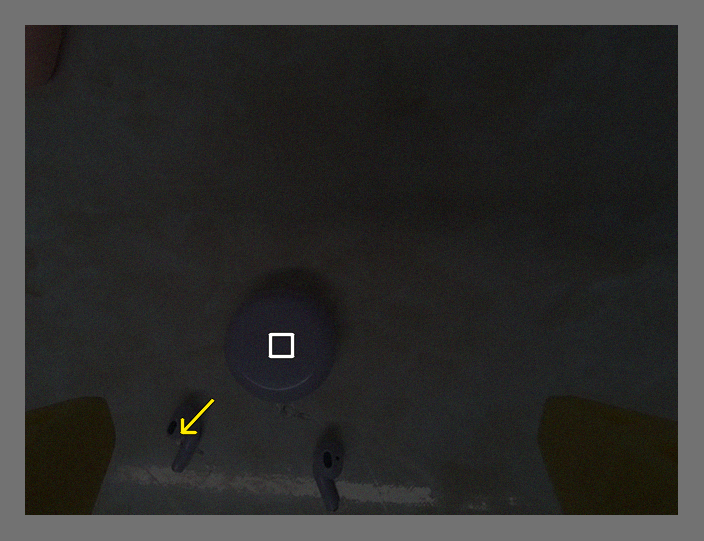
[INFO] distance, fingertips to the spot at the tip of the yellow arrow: 12.8 cm
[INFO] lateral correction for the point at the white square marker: left by 1.8 cm
